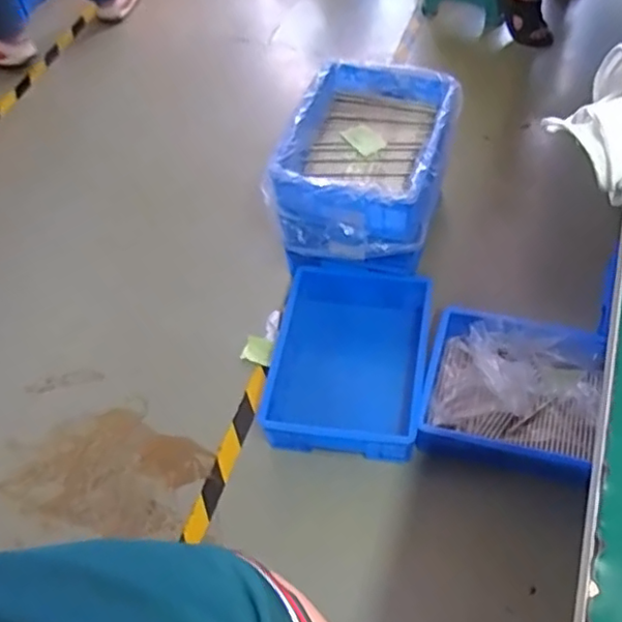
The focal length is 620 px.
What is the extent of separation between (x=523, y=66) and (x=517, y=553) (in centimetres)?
151.0

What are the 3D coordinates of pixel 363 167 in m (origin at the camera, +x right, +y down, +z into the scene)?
(0.120, -0.303, 1.367)

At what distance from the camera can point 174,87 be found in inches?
75.27

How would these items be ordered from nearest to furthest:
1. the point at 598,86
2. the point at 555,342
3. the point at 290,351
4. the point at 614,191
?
the point at 614,191, the point at 598,86, the point at 555,342, the point at 290,351

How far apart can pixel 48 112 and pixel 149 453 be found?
1.08 meters

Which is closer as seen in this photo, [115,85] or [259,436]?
[259,436]

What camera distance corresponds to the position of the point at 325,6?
2.23m

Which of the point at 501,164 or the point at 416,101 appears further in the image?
the point at 501,164

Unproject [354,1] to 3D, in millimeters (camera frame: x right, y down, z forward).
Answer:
(164, -1050, 2267)

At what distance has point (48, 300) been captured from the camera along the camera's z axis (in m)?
1.48

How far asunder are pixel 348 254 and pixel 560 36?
49.15 inches

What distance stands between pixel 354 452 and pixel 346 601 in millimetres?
284

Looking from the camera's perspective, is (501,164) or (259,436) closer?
(259,436)

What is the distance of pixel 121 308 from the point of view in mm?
1456

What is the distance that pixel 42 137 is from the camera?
5.928ft

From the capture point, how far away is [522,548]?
1.06 meters

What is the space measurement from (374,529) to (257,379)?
0.44 metres

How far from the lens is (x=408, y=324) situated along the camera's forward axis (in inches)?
52.81

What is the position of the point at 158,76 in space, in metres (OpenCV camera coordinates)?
(-0.419, -0.657, 1.926)

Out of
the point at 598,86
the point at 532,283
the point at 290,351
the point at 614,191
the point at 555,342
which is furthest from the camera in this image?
the point at 532,283

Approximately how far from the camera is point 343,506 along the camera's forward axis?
43.47 inches

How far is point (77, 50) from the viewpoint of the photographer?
6.516 ft

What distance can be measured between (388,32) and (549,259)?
3.161 ft
